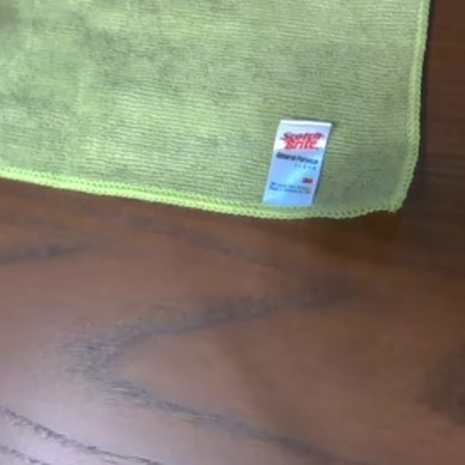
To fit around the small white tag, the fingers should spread 0.8 in.
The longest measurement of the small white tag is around 1.4 in.
